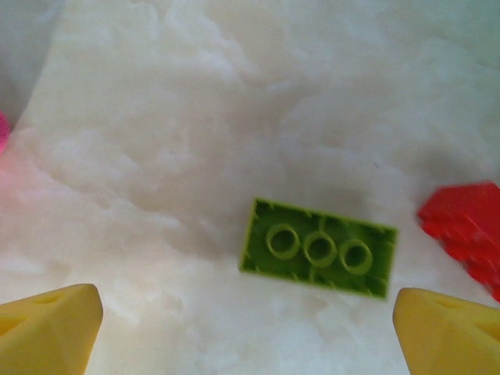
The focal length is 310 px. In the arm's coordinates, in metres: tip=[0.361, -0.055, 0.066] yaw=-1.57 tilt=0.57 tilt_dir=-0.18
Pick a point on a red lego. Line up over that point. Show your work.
Red lego: pixel (461, 215)
Spot straight below the gripper: (234, 273)
Offset right in the image ≈ 0.092 m
Offset up in the image ≈ 0.028 m
Image right, in the arm's axes = (cos(yaw), sin(yaw)) = (cos(-1.57), sin(-1.57)) = (0.001, -1.000)
Image up, in the arm's axes = (-sin(yaw), cos(yaw)) = (1.000, 0.001)
Move = offset right × image right + offset up × image up = 0.092 × (0.001, -1.000) + 0.028 × (1.000, 0.001) = (0.028, -0.092) m
Goal = tip + move = (0.361, -0.055) + (0.028, -0.092) = (0.389, -0.147) m
Length of the move = √(0.028² + (-0.092)²) = 0.096 m
Already lined up (within 0.02 m)? 0.096 ≥ 0.02, so no
